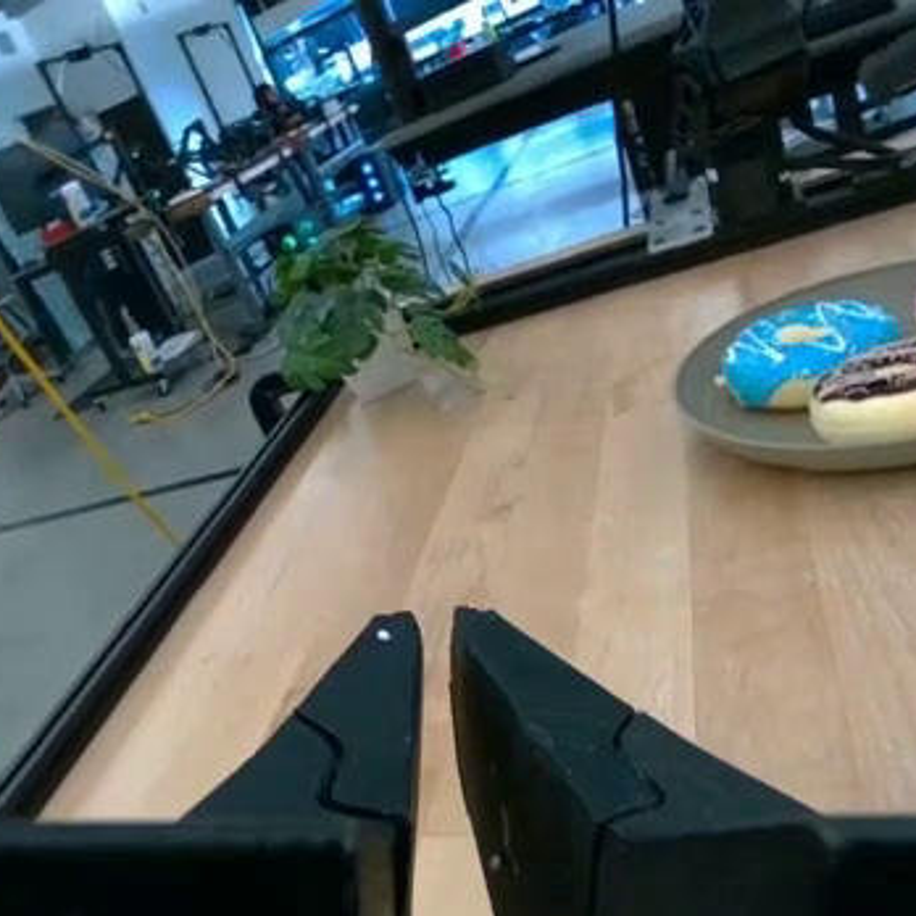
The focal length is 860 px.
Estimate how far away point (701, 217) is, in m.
0.703
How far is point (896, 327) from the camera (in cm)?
41.2
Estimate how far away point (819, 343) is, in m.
0.411
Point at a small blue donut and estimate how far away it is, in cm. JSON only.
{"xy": [809, 338], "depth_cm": 41.5}
